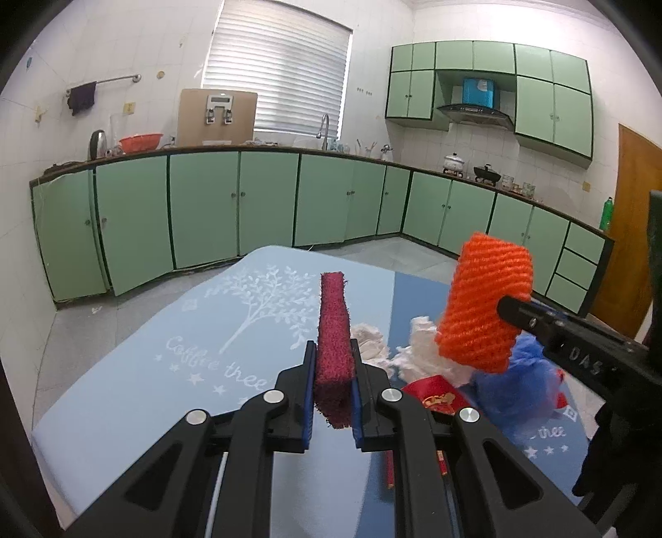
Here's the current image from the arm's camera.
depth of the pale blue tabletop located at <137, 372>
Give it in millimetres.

~189mm.

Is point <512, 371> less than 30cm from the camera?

Yes.

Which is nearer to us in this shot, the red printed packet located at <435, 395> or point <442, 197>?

The red printed packet located at <435, 395>.

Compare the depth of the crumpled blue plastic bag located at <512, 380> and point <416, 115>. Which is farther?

Point <416, 115>.

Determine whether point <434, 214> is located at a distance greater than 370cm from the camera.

No.

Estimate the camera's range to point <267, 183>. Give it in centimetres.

~146.6cm.

